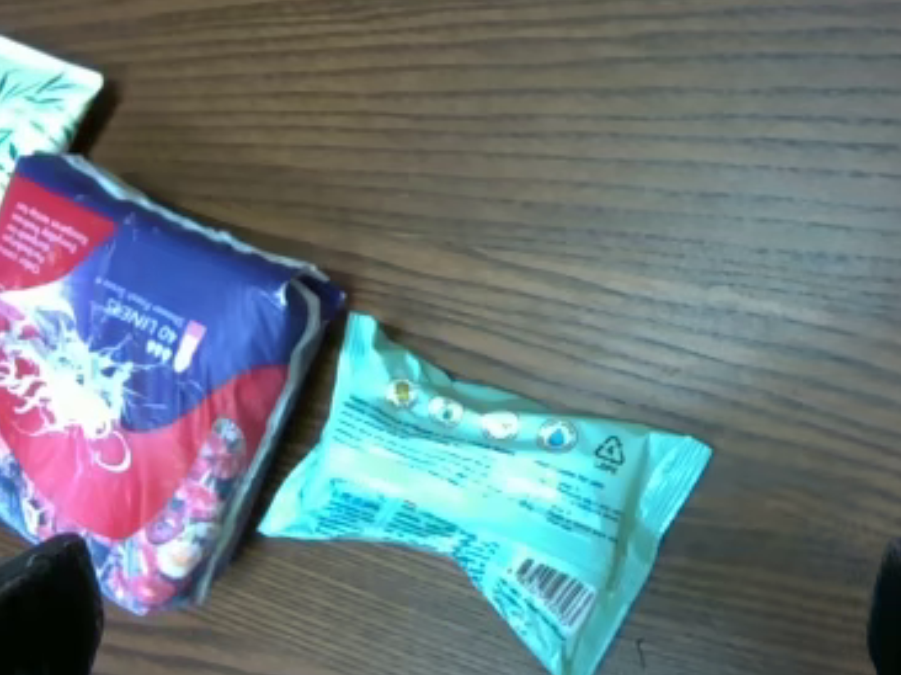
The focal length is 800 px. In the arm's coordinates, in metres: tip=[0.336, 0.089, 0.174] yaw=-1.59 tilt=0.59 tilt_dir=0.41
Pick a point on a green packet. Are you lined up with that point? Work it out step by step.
Green packet: at (451, 471)
Where the gripper would land: (622, 451)
Offset right in the image ≈ -0.053 m
Offset up in the image ≈ -0.007 m
Image right, in the arm's axes = (cos(yaw), sin(yaw)) = (cos(-1.59), sin(-1.59)) = (-0.019, -1.000)
Image up, in the arm's axes = (-sin(yaw), cos(yaw)) = (1.000, -0.019)
Move = offset right * image right + offset up * image up = -0.053 * (-0.019, -1.000) + (-0.007) * (1.000, -0.019) = (-0.006, 0.053) m
Target = tip + move = (0.336, 0.089) + (-0.006, 0.053) = (0.330, 0.142) m
Length of the move = sqrt((-0.006)^2 + 0.053^2) = 0.053 m
Lined up (within 0.02 m)? 0.053 >= 0.02, so no
